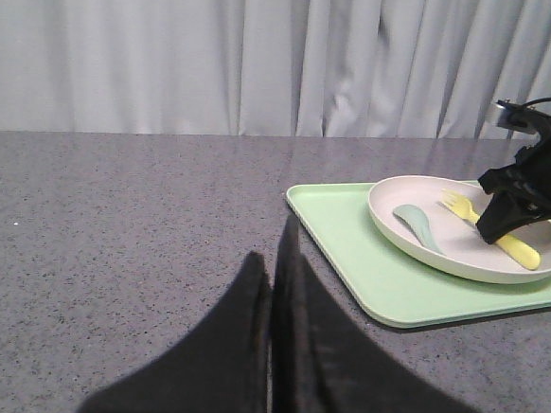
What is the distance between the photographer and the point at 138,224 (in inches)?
20.13

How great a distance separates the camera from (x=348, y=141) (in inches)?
33.85

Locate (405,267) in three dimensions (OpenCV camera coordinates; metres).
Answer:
(0.137, 0.064, 0.492)

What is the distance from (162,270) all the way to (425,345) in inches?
9.55

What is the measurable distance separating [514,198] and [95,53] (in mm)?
602

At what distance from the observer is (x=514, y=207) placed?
1.659 ft

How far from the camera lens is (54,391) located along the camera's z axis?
315mm

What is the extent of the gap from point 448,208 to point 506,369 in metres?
0.277

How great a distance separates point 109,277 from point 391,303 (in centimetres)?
25.7

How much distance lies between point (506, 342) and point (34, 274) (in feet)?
1.362

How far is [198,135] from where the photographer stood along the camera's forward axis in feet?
2.584

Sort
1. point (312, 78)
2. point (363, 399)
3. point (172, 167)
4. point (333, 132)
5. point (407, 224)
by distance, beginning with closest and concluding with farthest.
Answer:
point (363, 399) < point (407, 224) < point (172, 167) < point (312, 78) < point (333, 132)

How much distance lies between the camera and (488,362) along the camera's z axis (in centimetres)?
38.6

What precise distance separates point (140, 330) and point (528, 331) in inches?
13.38

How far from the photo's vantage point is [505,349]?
0.403m

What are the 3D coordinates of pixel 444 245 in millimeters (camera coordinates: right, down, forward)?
(193, 45, 534)

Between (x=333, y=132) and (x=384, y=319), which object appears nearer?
(x=384, y=319)

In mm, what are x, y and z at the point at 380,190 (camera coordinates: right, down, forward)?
(135, -20, 596)

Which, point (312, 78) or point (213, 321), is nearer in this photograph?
point (213, 321)

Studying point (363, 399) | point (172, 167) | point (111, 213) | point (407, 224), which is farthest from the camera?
point (172, 167)

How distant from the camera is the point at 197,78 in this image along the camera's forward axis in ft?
2.459

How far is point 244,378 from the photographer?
6.5cm
